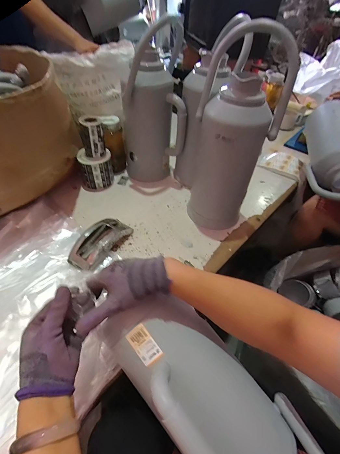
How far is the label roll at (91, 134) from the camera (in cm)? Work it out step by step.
Opposite edges: (89, 116), (96, 158)
True size ≈ 13.6 cm
Size in the image = √((96 - 89)² + (158 - 116)²) = 43 px
Focal length ≈ 230 px
Distance = focal length × true size / size in the image = 230 × 13.6 / 43 = 72.7 cm
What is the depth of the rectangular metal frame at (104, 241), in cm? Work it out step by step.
Opposite edges: (118, 220), (78, 268)
True size ≈ 17.3 cm
Size in the image = √((118 - 78)² + (268 - 220)²) = 62 px
Distance = focal length × true size / size in the image = 230 × 17.3 / 62 = 64.2 cm
